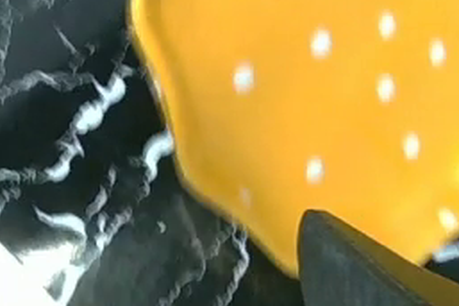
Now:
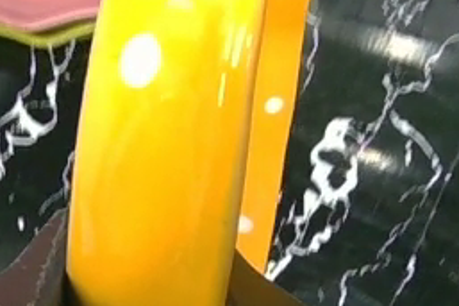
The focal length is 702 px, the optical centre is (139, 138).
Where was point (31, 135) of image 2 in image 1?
hidden
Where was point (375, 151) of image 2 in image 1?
out of view
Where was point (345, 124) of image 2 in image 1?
out of view
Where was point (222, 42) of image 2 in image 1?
moved
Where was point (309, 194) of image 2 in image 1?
out of view
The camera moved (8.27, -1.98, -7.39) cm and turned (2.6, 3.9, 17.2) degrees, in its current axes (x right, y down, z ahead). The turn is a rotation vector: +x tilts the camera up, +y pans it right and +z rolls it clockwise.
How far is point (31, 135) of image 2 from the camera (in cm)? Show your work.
Match in image 1: hidden, so can't triangulate
Estimated depth ≈ 37.5 cm
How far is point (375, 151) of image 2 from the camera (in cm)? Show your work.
Match in image 1: out of view, so can't triangulate
Estimated depth ≈ 34.8 cm
